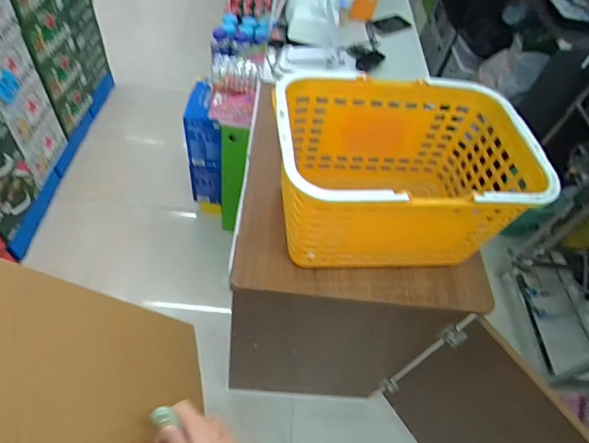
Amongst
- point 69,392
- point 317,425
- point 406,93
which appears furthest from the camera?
point 317,425

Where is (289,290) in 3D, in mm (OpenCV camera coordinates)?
(-9, 124, 713)

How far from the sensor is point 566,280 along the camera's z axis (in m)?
1.70

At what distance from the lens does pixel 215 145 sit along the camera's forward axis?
1.39 metres

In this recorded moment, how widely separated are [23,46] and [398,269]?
4.707ft

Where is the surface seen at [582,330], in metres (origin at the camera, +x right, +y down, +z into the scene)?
(1.182, 0.447, 1.630)

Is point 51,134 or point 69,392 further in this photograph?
point 51,134

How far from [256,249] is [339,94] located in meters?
0.32

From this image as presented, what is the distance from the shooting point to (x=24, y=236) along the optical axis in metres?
1.47

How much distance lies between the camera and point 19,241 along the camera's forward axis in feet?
4.72

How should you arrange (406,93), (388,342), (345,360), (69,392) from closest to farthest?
(69,392)
(406,93)
(388,342)
(345,360)

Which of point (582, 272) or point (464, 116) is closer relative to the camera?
point (464, 116)

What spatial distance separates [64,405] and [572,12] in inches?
68.41

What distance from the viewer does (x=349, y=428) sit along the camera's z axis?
4.302ft

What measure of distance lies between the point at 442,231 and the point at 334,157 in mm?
274

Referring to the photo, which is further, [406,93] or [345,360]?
[345,360]

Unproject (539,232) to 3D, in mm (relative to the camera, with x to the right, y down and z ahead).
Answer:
(980, 46, 1590)

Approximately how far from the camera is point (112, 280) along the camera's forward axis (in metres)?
1.46

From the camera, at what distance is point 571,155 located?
1473mm

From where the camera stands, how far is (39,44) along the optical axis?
56.26 inches

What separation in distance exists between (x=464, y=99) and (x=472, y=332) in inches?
18.20

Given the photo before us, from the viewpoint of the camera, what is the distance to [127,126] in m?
1.96

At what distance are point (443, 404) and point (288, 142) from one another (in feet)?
2.69
